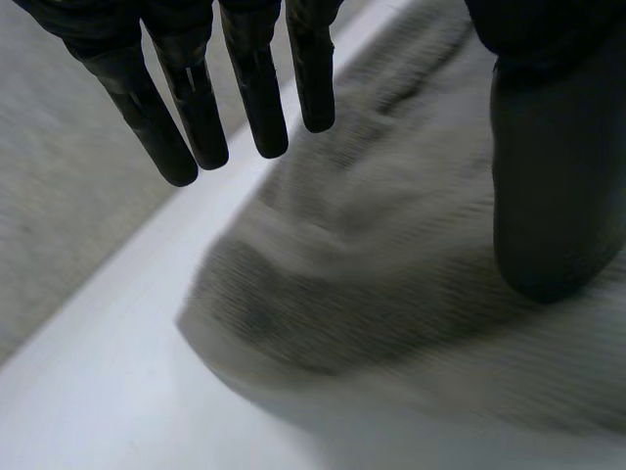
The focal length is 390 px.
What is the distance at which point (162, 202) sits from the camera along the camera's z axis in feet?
1.887

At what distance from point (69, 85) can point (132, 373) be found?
39.6cm

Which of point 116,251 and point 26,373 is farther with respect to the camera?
point 116,251

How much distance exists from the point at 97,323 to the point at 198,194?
8.07 inches

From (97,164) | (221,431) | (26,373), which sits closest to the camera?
(221,431)

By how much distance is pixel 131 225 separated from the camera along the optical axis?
1.814 ft

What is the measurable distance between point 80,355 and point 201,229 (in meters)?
0.173

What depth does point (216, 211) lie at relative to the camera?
45.2 cm

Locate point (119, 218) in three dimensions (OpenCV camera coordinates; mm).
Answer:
(-276, -28, 543)

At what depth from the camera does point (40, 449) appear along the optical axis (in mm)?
294

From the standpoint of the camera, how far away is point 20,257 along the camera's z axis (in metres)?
0.480

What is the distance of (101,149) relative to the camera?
0.520 meters

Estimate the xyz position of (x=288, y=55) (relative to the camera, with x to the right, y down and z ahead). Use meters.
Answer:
(-0.045, -0.321, 0.672)

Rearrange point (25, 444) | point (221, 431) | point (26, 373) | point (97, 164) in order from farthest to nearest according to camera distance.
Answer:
point (97, 164) > point (26, 373) > point (25, 444) > point (221, 431)

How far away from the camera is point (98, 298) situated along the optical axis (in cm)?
46.1

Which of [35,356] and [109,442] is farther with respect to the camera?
[35,356]

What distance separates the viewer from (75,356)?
1.250 ft

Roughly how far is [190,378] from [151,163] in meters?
0.395

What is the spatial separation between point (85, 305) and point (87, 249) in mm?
95

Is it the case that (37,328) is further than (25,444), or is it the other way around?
(37,328)

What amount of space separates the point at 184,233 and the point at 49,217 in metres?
0.194

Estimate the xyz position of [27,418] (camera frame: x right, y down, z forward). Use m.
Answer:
(-0.258, 0.163, 0.344)

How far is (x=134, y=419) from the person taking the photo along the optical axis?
263 mm
